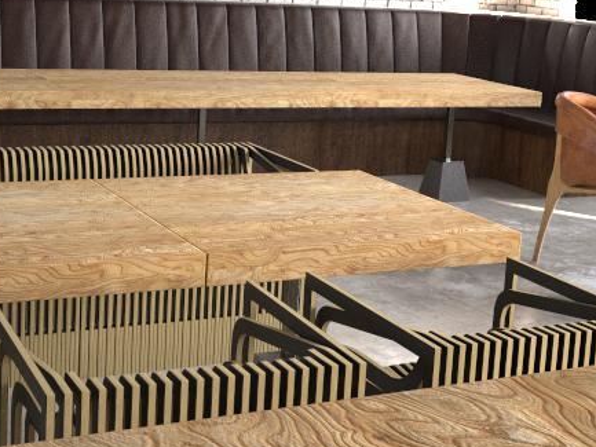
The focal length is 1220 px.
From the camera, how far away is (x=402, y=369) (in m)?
3.28

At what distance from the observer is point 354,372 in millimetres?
2520

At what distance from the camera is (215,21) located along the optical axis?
8.28 m

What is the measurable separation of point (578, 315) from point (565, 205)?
4902 millimetres

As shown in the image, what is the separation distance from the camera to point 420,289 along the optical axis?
5744 mm

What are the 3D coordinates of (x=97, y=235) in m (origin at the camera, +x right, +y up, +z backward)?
(-0.53, -0.03, -3.28)

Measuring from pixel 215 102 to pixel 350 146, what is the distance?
2.02 m

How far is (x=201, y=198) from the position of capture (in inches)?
150

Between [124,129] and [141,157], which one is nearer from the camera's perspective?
[141,157]

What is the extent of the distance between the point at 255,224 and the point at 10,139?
13.7ft

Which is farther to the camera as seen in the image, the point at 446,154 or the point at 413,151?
the point at 413,151

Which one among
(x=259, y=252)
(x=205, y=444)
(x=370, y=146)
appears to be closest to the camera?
(x=205, y=444)

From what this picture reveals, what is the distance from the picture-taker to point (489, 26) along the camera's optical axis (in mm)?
9072

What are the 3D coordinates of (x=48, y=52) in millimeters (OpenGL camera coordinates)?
(-1580, 1086, -7783)

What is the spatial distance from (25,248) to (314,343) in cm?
88

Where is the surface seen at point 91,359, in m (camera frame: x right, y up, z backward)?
(-0.72, -0.48, -4.37)

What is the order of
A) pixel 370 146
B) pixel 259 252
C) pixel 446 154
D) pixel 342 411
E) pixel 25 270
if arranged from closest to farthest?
pixel 342 411
pixel 25 270
pixel 259 252
pixel 446 154
pixel 370 146

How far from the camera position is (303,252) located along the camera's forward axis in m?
3.28

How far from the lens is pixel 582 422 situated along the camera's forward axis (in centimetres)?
138

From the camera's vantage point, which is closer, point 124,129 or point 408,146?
point 124,129

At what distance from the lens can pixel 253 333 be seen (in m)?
2.94

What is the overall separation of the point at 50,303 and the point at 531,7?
6.45 m

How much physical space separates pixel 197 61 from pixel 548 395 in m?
6.97
